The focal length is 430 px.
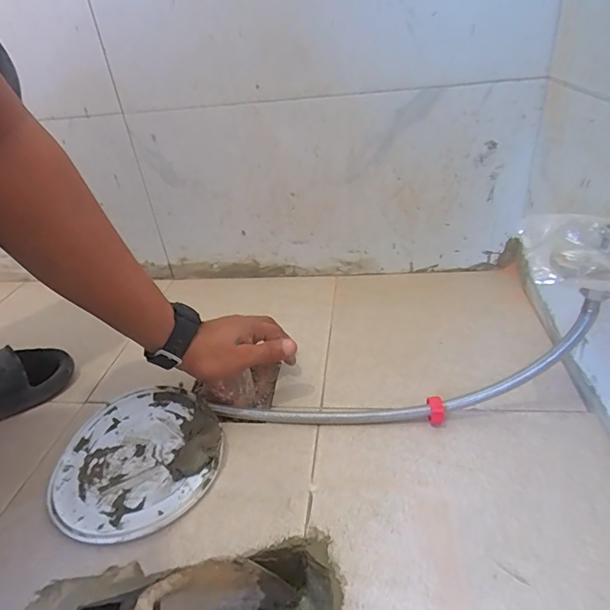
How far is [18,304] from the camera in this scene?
2.662 ft

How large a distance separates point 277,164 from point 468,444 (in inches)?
18.77

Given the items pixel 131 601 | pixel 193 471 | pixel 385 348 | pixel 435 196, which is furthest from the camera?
pixel 435 196

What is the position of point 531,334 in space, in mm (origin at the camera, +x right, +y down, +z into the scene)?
(293, 38, 555)

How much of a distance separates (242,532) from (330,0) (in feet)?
2.13

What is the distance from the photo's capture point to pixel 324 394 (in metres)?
0.51

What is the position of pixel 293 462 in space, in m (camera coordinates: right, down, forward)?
(-0.011, 0.159, 0.433)

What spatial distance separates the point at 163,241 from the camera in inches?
30.16

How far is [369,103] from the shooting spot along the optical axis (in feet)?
1.99

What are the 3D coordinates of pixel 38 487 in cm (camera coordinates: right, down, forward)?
(-27.3, 18.7, 43.8)

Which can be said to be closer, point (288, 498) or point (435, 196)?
point (288, 498)

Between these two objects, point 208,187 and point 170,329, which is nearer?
point 170,329

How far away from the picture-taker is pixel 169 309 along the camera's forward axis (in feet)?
1.44

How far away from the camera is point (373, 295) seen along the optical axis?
679 mm

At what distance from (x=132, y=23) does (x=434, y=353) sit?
61.7cm

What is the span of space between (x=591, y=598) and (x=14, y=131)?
1.827ft

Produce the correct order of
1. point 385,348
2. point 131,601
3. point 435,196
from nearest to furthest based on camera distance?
point 131,601 < point 385,348 < point 435,196

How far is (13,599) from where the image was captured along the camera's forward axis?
34.9 centimetres

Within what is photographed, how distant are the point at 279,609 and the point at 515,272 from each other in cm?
56.1

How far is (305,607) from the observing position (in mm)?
371

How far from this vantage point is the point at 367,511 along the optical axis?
378 mm

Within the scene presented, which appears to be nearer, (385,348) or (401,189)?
(385,348)

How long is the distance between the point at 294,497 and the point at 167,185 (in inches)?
21.27
